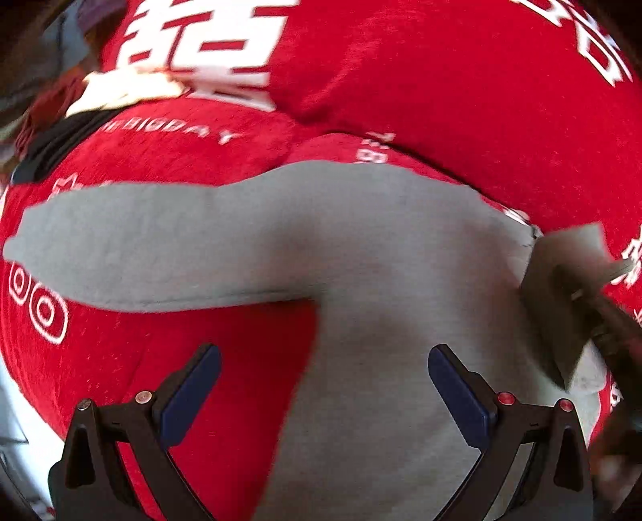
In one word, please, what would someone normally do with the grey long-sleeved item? Wear
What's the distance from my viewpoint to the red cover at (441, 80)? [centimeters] About 18.6 cm.
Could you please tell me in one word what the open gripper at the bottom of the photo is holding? Nothing
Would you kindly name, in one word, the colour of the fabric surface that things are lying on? Red
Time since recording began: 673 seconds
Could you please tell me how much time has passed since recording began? It has been 673 seconds since recording began.
